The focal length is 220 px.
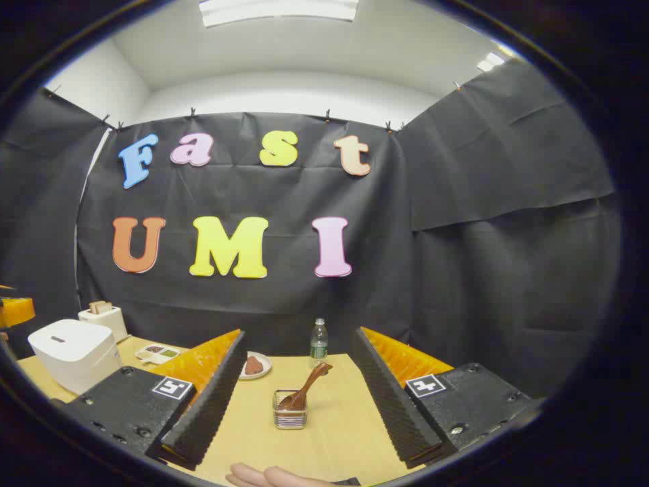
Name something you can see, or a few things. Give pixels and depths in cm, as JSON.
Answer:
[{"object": "chopstick holder", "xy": [290, 410], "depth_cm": 33.2}]

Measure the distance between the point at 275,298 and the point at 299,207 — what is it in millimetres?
494

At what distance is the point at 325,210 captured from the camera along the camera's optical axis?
103.9 centimetres

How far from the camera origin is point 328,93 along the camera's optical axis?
125.0 cm

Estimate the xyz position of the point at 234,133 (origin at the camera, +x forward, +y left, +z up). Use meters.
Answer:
(0.981, 0.475, 0.702)

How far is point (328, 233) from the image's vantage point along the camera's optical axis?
3.285ft

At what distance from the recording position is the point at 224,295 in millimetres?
848

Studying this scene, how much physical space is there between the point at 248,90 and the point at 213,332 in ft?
5.673

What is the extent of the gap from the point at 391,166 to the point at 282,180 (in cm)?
64.9

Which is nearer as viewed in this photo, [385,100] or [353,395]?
[353,395]

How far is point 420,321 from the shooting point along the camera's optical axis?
0.929 m

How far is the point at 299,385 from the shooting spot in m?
0.538

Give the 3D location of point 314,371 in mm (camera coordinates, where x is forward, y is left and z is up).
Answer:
(410, 14, -329)

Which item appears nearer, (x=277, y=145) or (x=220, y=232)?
(x=220, y=232)

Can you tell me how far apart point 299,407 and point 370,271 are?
765 millimetres

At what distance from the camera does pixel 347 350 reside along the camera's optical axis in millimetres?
921

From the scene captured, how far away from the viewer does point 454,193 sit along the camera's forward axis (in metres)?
0.845

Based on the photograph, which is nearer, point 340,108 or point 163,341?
point 163,341
